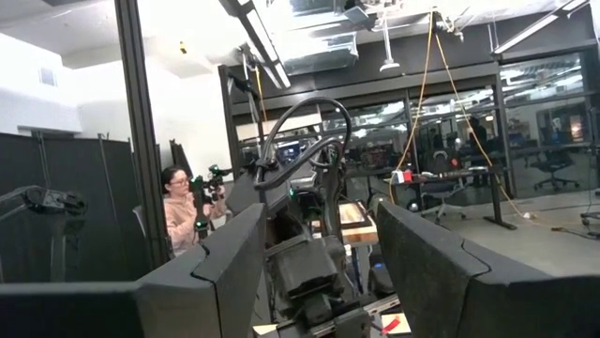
From where this photo was taken, how far away is the spot at (363, 237)?

Relative to the camera, the spot at (363, 237) sits at a depth of 1.54 m.

From where this photo was taken, how far away is the spot at (127, 260)?

Relative to the camera, the spot at (127, 260) sits at a depth of 2.82 m.

From where this photo was taken, how far away is the spot at (245, 197)?

Relative to the camera, the spot at (245, 197) sits at a depth of 0.28 m.

